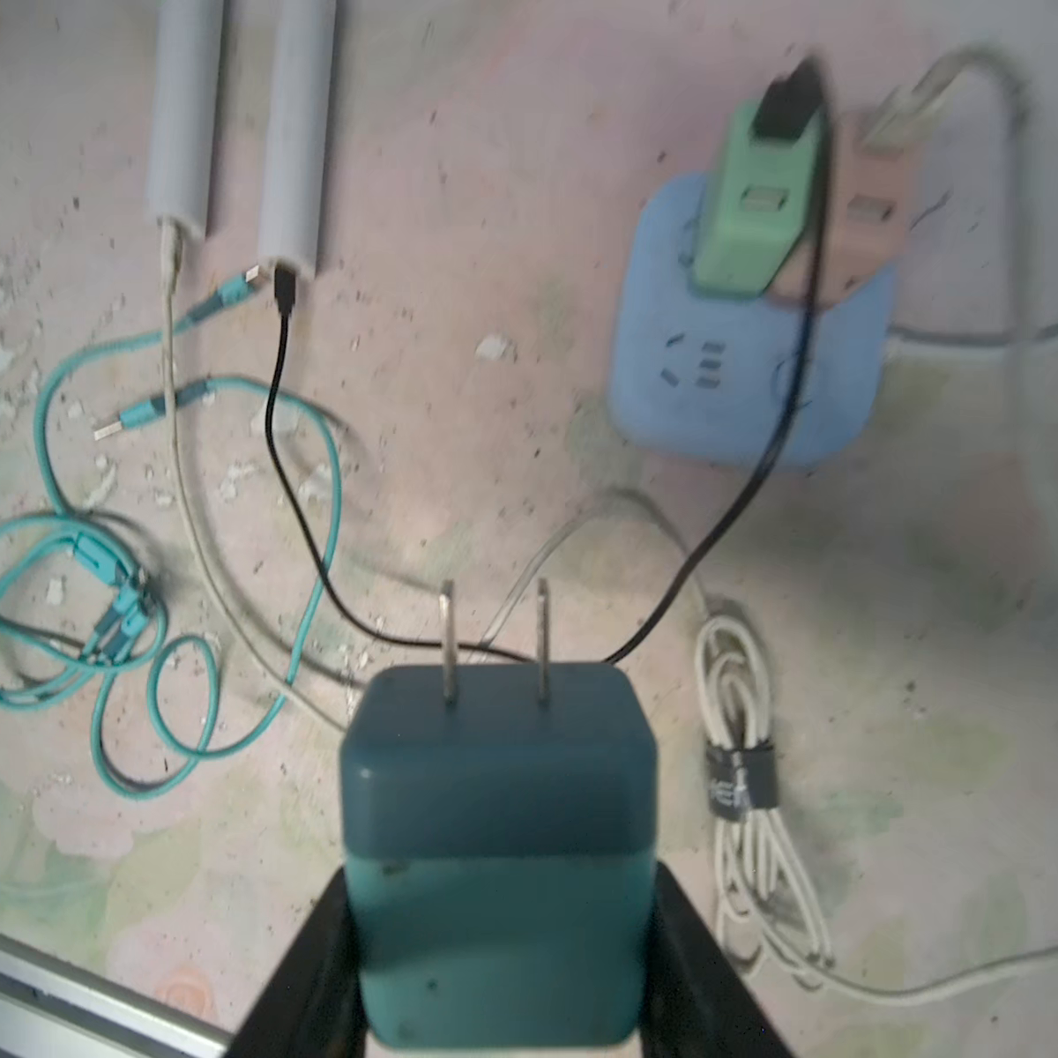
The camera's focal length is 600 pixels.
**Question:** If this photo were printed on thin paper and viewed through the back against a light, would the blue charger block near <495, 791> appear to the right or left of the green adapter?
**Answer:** Right.

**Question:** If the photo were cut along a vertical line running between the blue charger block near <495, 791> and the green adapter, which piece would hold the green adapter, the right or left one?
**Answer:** Right.

